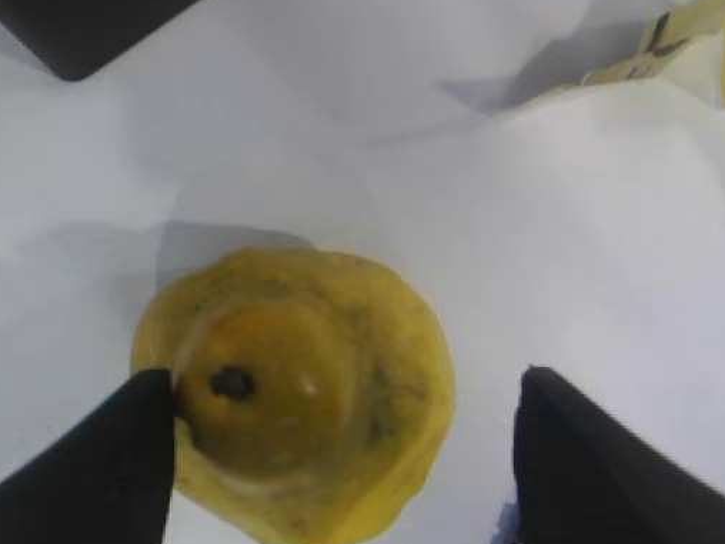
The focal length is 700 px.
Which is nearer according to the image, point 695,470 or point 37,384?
point 37,384

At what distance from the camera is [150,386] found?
10.8cm

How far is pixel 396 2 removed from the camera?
197 millimetres

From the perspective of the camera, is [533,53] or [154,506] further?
[533,53]

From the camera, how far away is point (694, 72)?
0.701 ft

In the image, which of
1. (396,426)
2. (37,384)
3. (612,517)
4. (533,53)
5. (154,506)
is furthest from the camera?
(533,53)

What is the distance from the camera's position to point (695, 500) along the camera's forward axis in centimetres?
8.2

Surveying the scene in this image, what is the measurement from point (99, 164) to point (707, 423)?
190 mm

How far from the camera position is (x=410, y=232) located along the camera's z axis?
20.0cm

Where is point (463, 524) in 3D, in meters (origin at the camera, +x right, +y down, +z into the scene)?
(0.028, 0.071, 0.205)

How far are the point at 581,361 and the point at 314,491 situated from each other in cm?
10.9

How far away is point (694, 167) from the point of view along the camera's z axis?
0.705 feet

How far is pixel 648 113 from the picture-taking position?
21.2cm

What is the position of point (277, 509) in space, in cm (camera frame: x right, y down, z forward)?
(-1.6, 4.4, 13.5)

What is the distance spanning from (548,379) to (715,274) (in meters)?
0.129

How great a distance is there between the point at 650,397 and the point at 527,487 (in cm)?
11.5

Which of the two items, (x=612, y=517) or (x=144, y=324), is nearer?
(x=612, y=517)

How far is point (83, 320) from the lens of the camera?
18.4cm

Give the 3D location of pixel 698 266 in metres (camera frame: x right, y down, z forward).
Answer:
(0.100, -0.002, 0.216)

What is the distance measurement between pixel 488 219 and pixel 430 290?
27 mm

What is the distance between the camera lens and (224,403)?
0.374 feet

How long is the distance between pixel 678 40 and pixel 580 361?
3.65 inches

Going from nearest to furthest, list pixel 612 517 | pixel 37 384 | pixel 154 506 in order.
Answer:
1. pixel 612 517
2. pixel 154 506
3. pixel 37 384
